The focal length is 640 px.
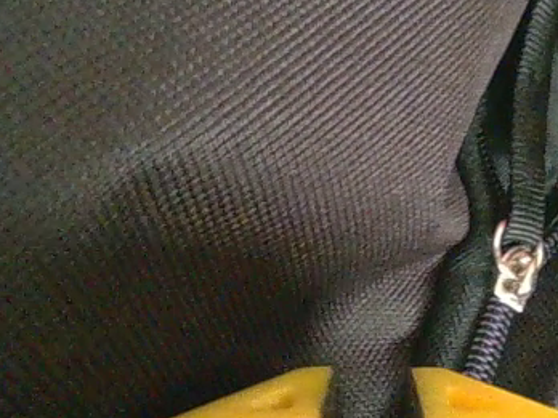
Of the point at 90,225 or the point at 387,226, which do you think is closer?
the point at 90,225

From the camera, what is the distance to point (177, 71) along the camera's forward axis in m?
0.074

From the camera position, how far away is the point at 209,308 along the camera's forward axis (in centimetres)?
8.2

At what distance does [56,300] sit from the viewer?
0.235ft

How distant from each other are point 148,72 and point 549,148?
8.2cm

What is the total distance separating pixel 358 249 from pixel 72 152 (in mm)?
42

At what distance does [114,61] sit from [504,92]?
7.9cm

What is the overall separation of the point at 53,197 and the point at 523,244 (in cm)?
7.6

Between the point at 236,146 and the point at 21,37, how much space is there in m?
0.026

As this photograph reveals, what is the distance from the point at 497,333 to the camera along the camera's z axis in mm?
100

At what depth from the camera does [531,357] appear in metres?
0.106

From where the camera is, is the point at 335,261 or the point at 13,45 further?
the point at 335,261

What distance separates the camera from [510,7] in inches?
4.32

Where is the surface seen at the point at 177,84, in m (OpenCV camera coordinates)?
(-0.012, -0.014, 0.074)

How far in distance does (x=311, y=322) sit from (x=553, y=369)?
4.7 cm

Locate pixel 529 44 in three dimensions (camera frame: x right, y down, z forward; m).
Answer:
(0.049, -0.032, 0.117)

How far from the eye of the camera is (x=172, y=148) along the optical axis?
0.241 ft

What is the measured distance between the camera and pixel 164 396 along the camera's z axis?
3.17 inches

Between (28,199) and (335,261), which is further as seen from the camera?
(335,261)

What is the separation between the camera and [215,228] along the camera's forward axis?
7.9cm

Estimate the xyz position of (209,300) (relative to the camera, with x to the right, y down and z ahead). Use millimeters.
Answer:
(-8, 11, 81)
